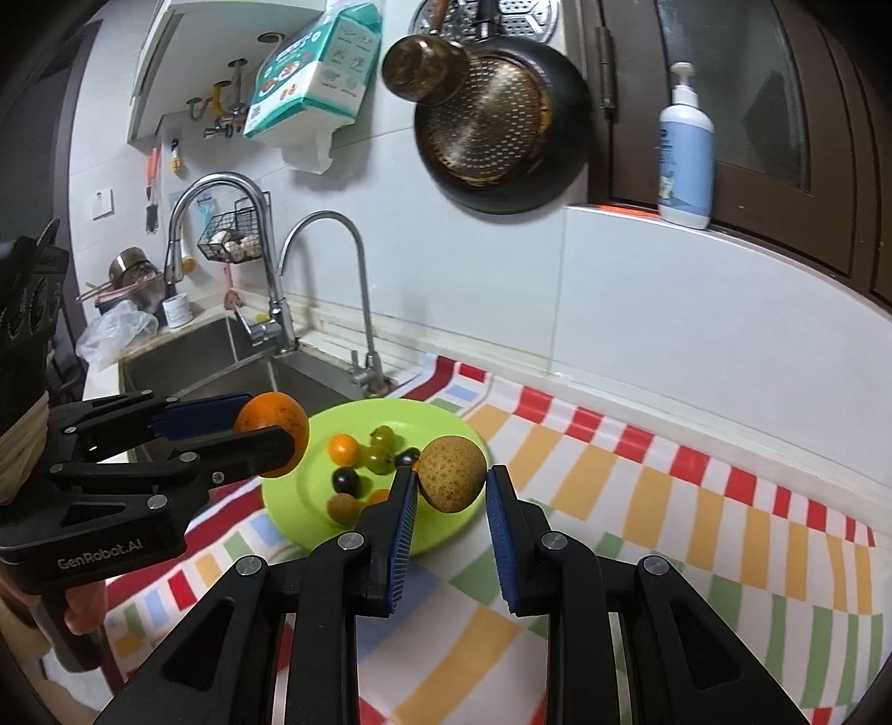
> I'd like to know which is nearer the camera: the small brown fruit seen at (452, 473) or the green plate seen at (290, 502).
the small brown fruit
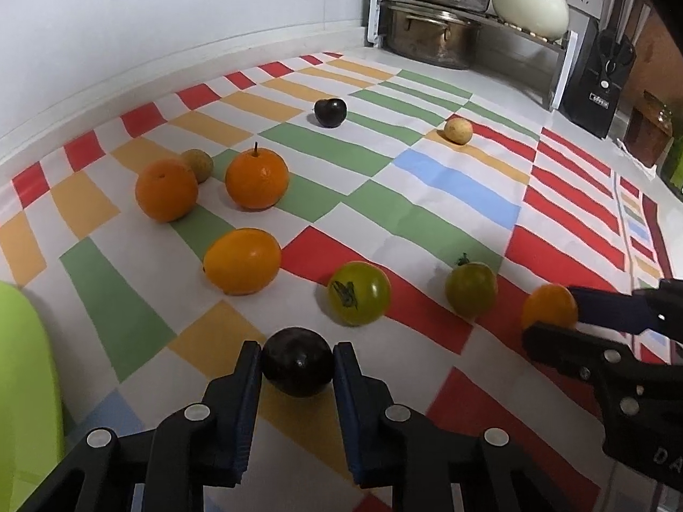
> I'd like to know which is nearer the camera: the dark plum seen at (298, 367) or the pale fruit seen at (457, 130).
the dark plum
